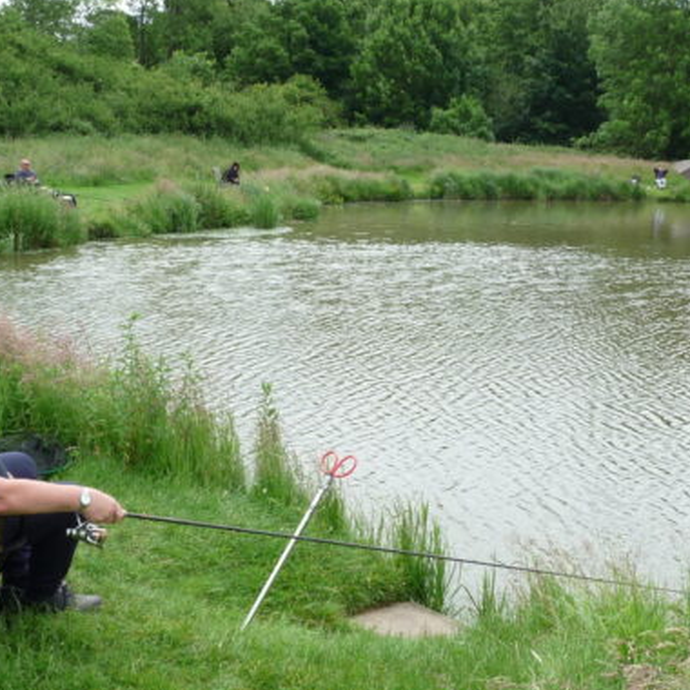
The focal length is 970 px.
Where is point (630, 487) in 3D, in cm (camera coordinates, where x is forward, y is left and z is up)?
(841, -253, -126)

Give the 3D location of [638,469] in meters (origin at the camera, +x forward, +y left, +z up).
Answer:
(8.85, -2.73, -1.16)

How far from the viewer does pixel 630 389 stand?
11.6m

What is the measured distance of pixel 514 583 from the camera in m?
6.17

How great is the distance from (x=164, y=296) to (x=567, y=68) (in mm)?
57648

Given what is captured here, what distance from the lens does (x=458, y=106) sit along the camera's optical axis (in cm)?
6180

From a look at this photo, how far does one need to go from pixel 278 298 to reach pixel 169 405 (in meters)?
8.40

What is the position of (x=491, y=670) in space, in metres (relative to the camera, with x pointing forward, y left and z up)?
(4.02, -0.62, -1.37)

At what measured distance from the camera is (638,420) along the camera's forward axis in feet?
33.8

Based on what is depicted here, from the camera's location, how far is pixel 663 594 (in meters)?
5.67

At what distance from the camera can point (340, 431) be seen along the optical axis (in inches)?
380

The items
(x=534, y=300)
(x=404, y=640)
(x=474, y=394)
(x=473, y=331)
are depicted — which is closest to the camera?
(x=404, y=640)

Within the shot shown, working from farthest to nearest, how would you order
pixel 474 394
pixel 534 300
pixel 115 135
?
pixel 115 135
pixel 534 300
pixel 474 394

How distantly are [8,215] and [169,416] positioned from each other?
1487 centimetres

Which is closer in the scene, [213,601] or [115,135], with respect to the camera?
[213,601]

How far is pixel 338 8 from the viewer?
222ft

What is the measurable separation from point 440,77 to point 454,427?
58840 millimetres

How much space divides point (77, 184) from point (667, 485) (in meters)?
24.5

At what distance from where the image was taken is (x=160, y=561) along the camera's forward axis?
5.72m

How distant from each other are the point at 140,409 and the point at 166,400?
1.09ft

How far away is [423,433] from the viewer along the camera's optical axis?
32.0 feet

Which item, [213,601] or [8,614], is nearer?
[8,614]

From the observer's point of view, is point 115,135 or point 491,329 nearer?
point 491,329
